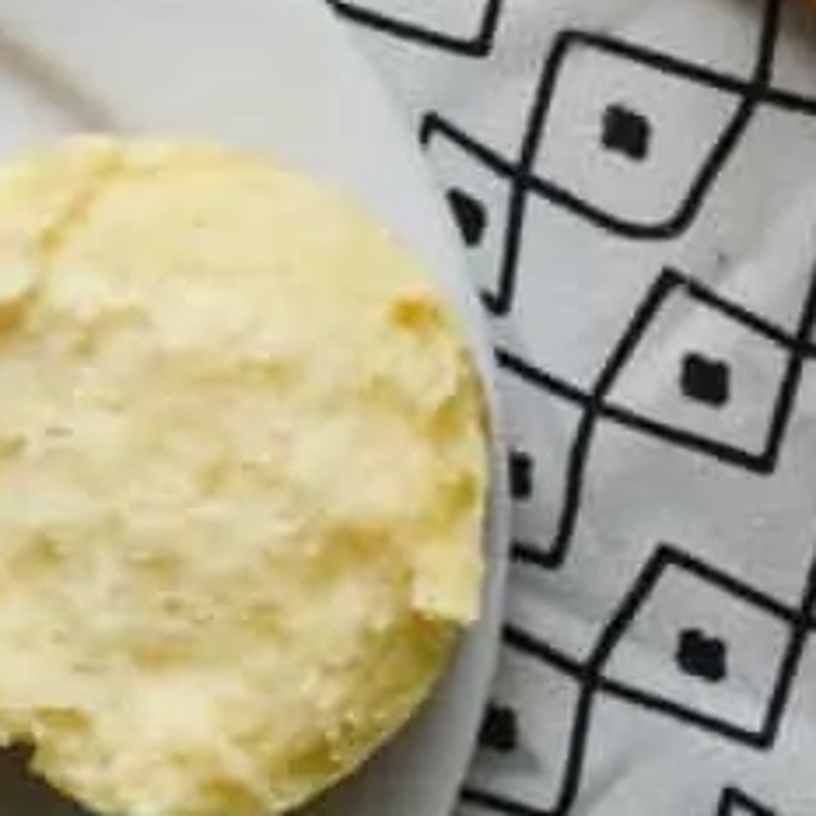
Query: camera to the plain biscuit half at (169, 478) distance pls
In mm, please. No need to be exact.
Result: It's roughly 655 millimetres from the lens.
